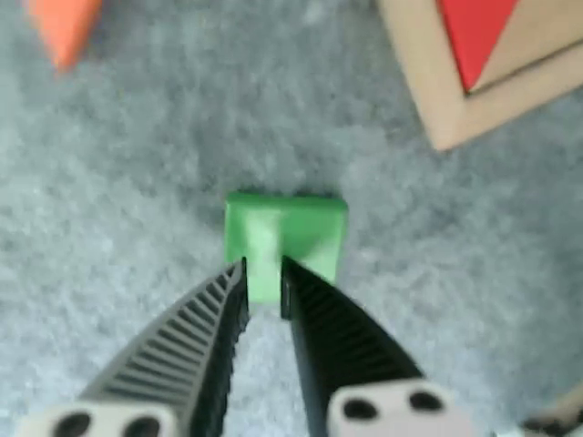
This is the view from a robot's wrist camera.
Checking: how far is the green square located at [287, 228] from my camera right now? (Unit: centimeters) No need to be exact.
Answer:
approximately 12 centimeters
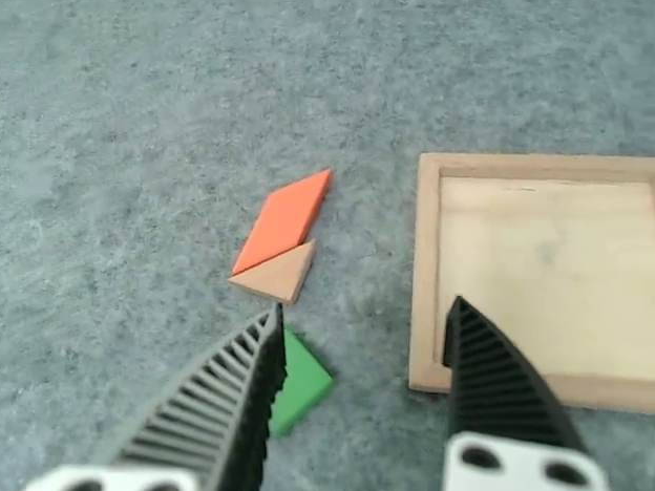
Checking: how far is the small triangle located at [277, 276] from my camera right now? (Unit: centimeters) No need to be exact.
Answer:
approximately 22 centimeters
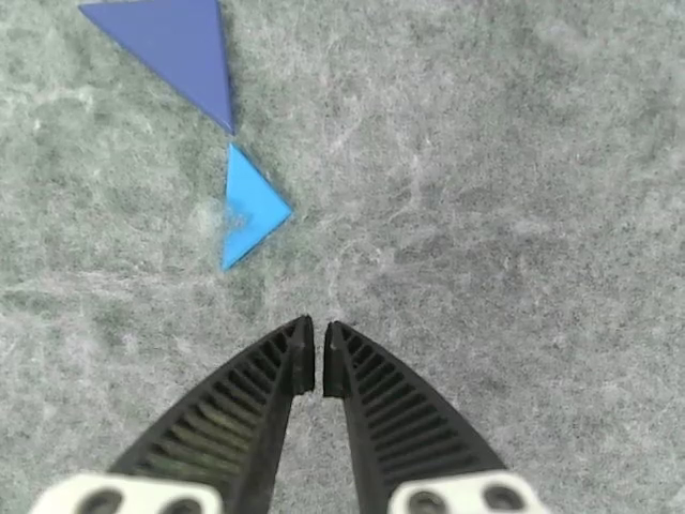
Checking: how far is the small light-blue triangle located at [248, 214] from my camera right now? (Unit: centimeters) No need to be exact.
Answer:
approximately 18 centimeters
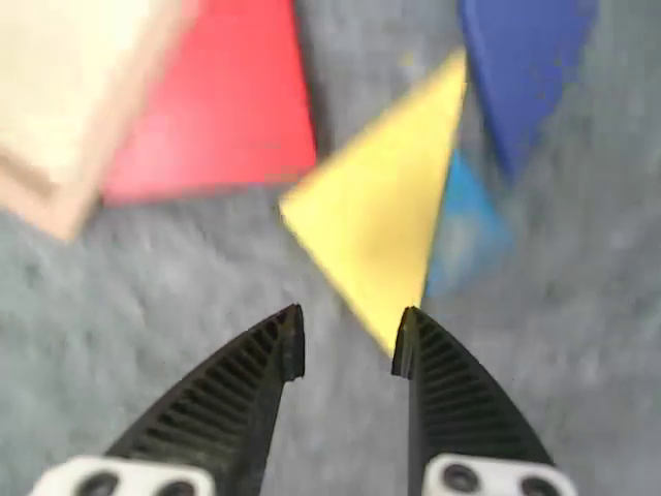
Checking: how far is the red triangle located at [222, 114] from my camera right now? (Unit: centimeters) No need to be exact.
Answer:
approximately 14 centimeters
